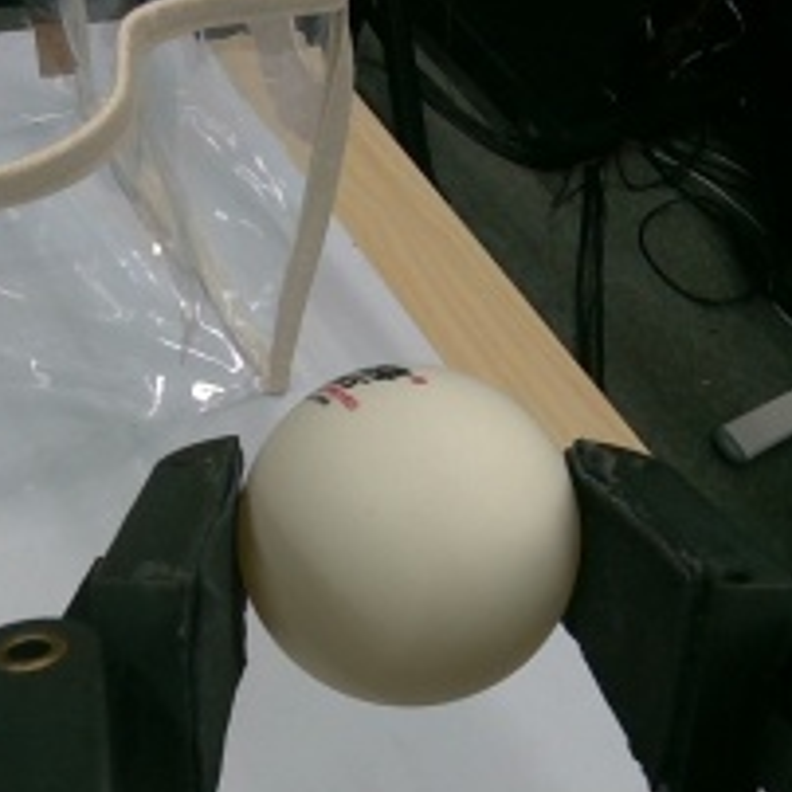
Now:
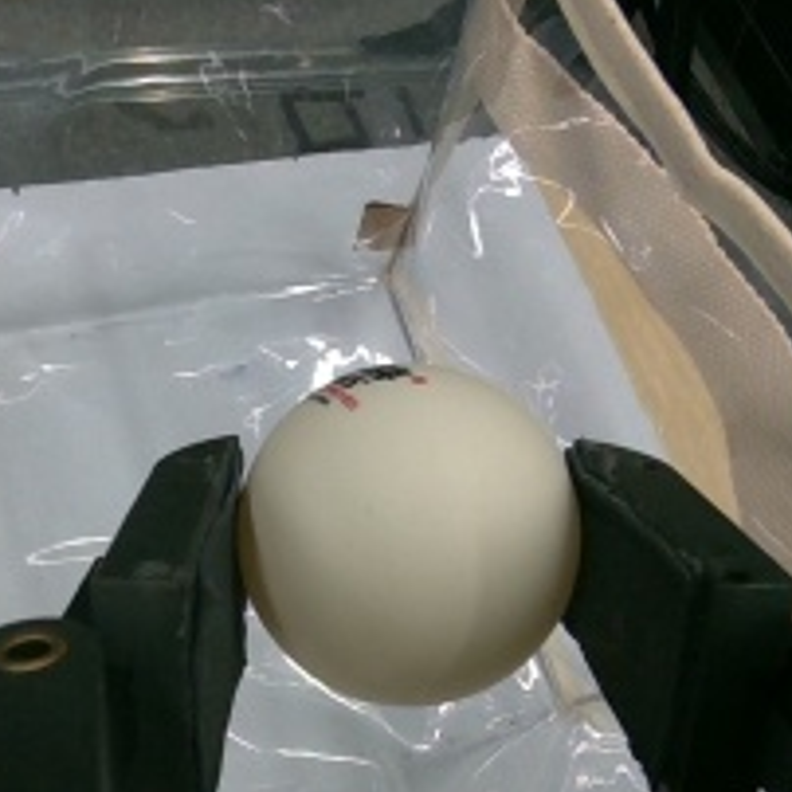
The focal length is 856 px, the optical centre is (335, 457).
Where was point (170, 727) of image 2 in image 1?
on the gripper
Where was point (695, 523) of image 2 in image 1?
on the gripper
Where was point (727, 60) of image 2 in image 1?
[451, 59]
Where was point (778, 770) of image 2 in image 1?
on the gripper
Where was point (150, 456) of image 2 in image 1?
out of view
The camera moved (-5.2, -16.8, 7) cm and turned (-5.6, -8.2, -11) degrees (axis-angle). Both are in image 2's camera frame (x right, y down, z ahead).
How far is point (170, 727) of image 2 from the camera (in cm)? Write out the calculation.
Same point in image 1: it moves with the camera, so can't triangulate
Depth by eye ≈ 7.1 cm
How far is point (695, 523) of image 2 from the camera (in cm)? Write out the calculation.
Same point in image 1: it moves with the camera, so can't triangulate
Depth by eye ≈ 7.7 cm
